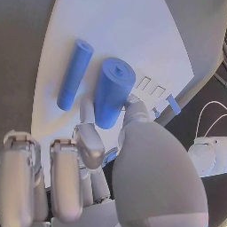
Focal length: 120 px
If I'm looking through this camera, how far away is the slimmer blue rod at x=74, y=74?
The slimmer blue rod at x=74, y=74 sits about 8.2 centimeters away.

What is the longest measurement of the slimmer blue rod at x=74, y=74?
Approximately 5.0 centimeters.

